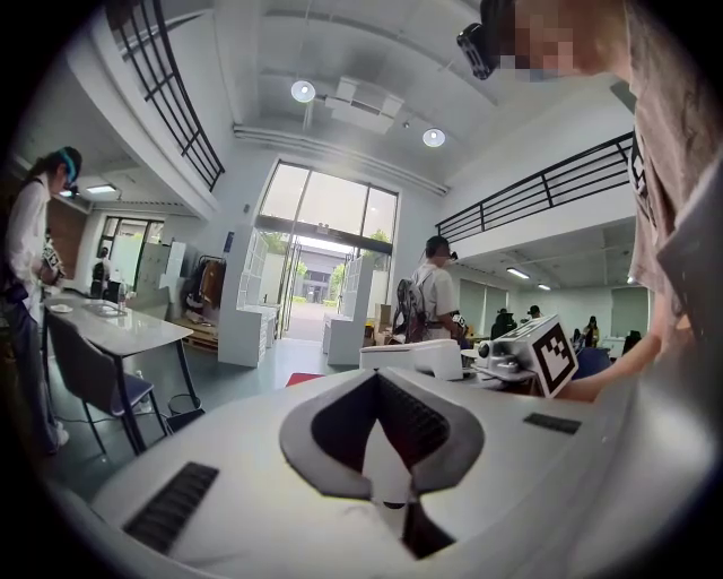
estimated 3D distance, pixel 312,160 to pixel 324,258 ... 2.3m.
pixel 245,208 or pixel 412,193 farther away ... Pixel 412,193.
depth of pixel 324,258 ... 3.7m.
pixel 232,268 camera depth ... 1.8m.
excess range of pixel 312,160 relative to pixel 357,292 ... 0.7m.
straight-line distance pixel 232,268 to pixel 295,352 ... 1.6m.
